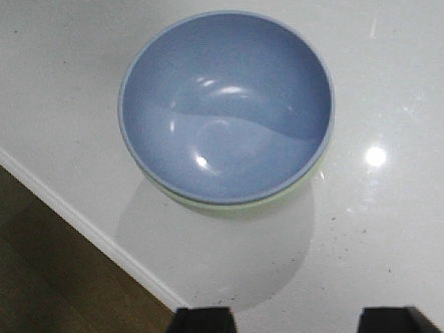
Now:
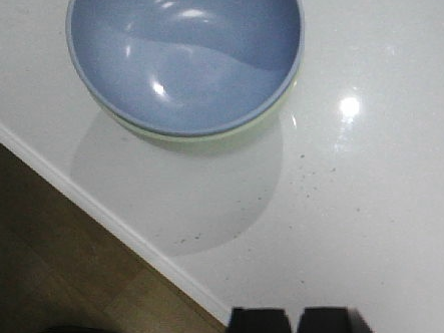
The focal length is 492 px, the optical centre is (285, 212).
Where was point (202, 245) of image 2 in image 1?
[239, 306]
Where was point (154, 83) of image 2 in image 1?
[195, 154]
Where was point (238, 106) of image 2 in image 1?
[272, 173]
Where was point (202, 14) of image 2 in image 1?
[240, 90]
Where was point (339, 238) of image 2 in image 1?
[371, 299]
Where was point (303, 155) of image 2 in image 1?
[334, 218]
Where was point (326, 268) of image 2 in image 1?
hidden
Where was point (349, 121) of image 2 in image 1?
[377, 184]
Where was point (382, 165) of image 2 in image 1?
[411, 227]
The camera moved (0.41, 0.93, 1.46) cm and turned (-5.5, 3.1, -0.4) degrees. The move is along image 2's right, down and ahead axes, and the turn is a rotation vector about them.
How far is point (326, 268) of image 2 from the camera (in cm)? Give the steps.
In image 1: hidden, so can't triangulate
Depth by eye ≈ 31.3 cm
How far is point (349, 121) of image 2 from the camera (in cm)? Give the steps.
In image 1: (377, 184)
Lens distortion: small
With the camera's turn undone = (377, 184) rotated by (5.5, -3.1, 0.4) degrees = (351, 137)
Disparity in y = 137 - 121 = 16 px
Pixels from centre = 137 - 212 = -75 px
Depth = (focal length · move down - pixels from centre · move ahead) / disparity = (492 · 0.93 - (-75) · 1.46) / 16 = (457.56 - (-109.5)) / 16 = 567.06 / 16 = 35.4 cm
